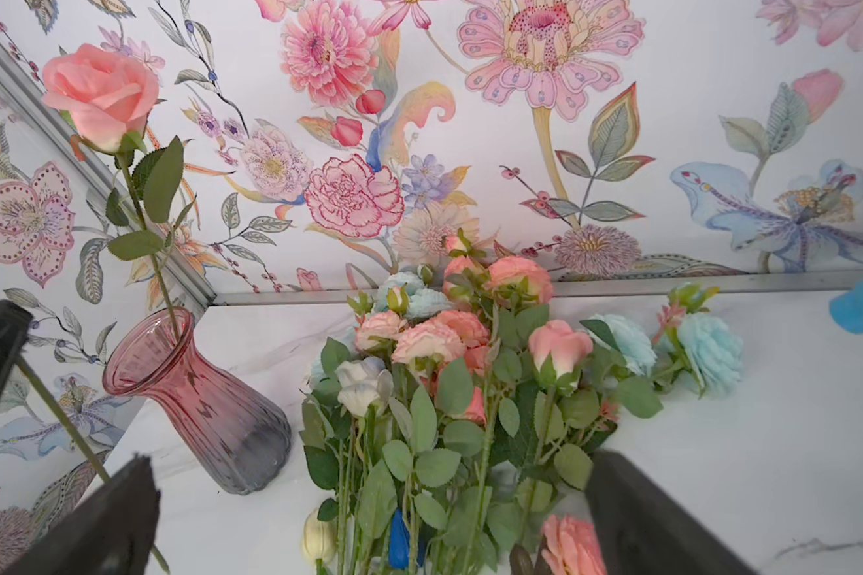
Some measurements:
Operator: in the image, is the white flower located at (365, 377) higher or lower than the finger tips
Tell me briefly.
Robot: The white flower located at (365, 377) is higher in the image.
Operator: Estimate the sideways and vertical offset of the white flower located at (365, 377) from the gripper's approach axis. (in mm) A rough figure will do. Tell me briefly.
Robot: Go 8 mm to the left and 231 mm down.
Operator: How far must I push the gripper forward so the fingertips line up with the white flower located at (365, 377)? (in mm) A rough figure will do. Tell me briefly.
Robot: Approximately 282 mm.
